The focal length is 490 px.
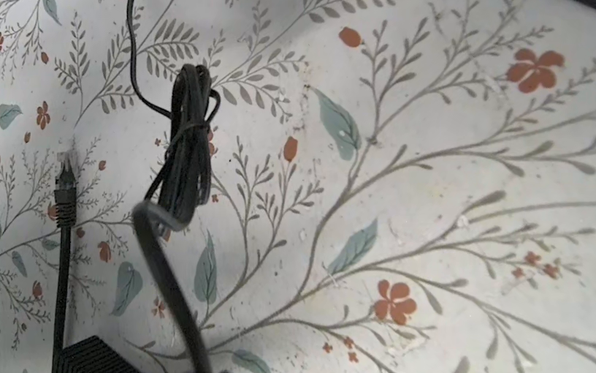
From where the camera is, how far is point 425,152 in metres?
0.19

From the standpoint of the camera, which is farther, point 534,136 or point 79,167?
point 79,167

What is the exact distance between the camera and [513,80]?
0.573 ft

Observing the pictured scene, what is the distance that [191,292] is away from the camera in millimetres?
249

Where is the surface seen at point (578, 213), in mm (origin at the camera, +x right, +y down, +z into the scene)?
(83, 6, 171)

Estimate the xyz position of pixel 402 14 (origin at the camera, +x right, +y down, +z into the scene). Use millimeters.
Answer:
(38, -61, 189)

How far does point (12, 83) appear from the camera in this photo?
32.0 centimetres

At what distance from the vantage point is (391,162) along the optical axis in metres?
0.20

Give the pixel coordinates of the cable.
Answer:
(166,277)

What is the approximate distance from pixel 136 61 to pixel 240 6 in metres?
0.07

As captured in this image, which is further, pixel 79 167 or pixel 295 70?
pixel 79 167

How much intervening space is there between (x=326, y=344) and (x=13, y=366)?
0.821ft

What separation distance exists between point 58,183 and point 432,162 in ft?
0.69

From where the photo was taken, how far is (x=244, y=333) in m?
0.23

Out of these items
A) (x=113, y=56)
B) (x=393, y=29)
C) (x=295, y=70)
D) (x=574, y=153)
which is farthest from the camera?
(x=113, y=56)

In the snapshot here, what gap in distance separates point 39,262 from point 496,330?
0.889 ft

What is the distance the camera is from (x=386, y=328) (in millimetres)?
203

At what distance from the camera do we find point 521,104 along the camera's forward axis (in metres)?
0.17
